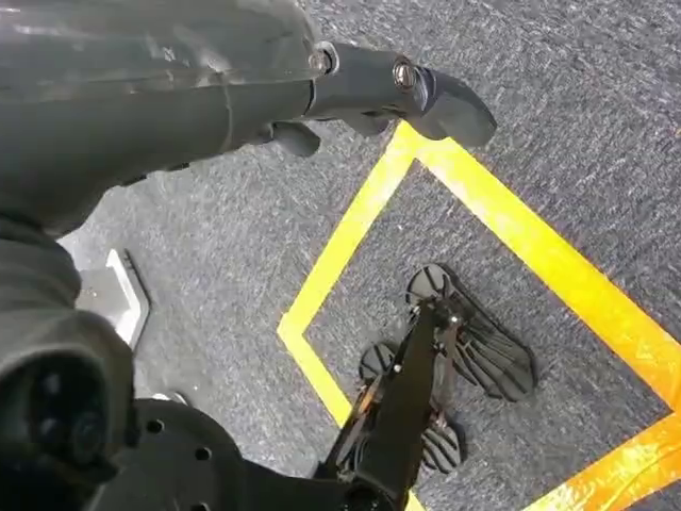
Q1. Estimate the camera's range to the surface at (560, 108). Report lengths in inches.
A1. 13.3 inches

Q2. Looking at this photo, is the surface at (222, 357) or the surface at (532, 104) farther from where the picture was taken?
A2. The surface at (222, 357)

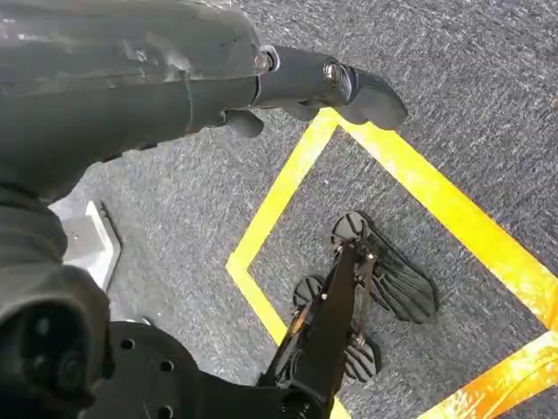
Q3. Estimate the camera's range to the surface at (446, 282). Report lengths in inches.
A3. 13.7 inches

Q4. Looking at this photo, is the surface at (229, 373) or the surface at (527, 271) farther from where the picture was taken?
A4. The surface at (229, 373)

